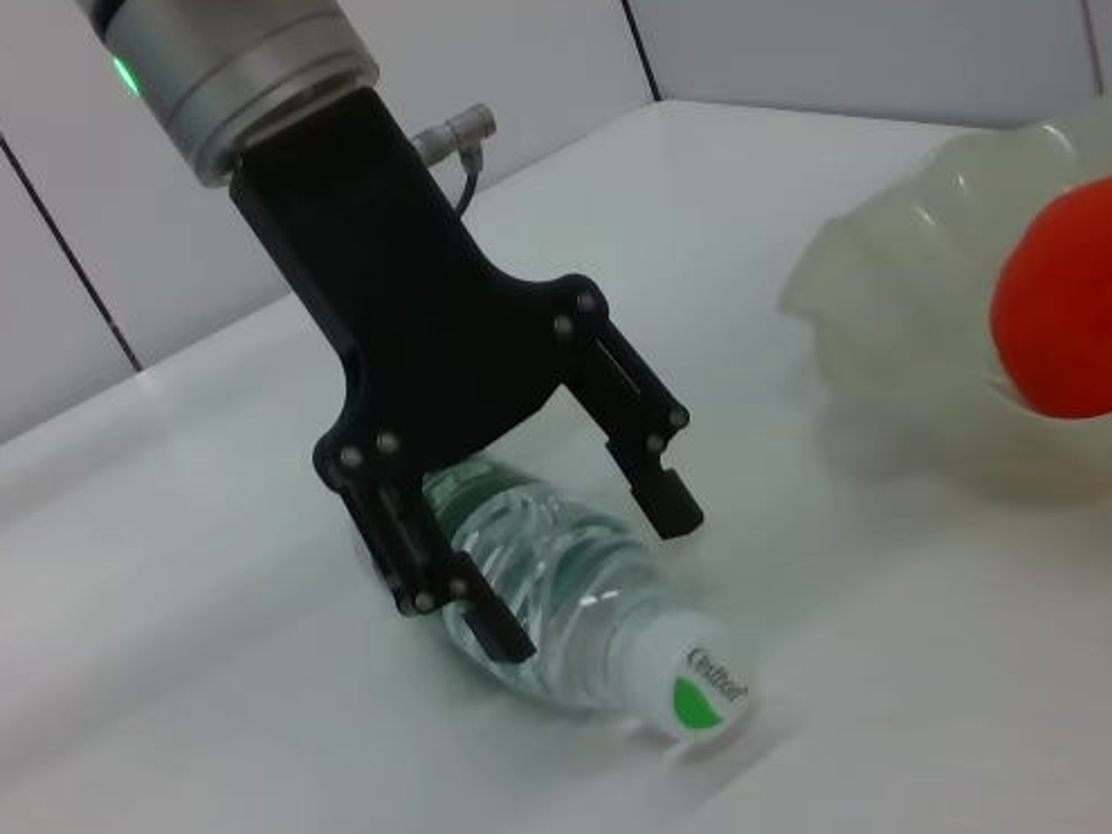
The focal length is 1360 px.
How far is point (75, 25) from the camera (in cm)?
81.7
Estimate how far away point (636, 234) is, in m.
0.754
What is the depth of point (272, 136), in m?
0.326
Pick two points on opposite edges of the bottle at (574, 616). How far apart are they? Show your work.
Actual size ≈ 5.7 cm
Opposite edges: (535, 696), (621, 525)
Size in pixels = √((621 − 535)² + (696 − 525)²) = 191 px
